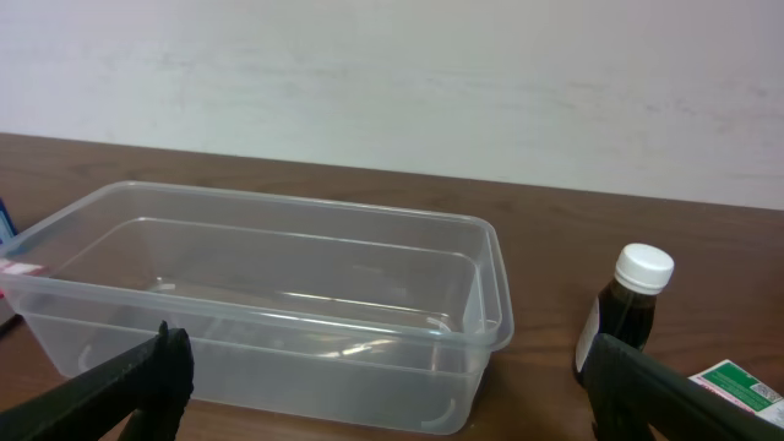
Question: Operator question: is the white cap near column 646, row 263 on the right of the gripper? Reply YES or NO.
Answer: YES.

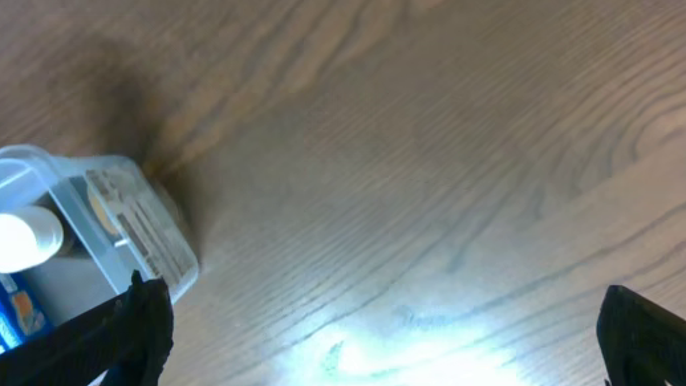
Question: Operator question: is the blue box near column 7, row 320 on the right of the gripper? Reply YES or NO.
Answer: NO.

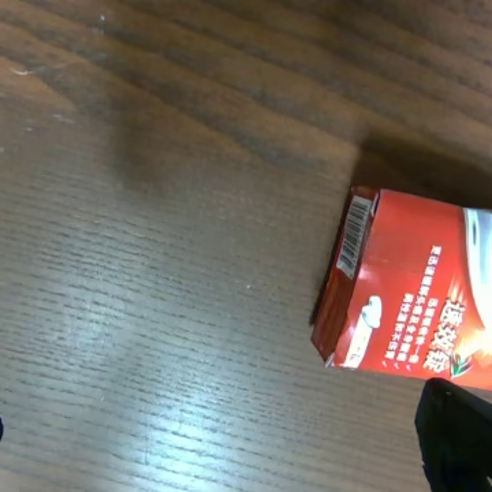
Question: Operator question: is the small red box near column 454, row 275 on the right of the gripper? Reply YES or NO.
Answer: YES.

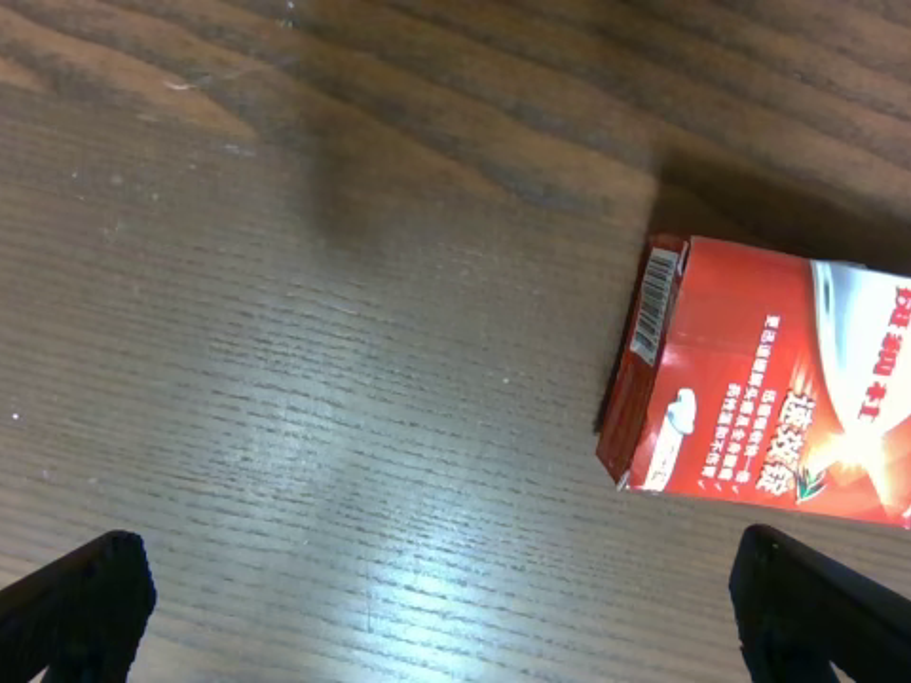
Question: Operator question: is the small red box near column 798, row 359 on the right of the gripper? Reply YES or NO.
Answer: YES.

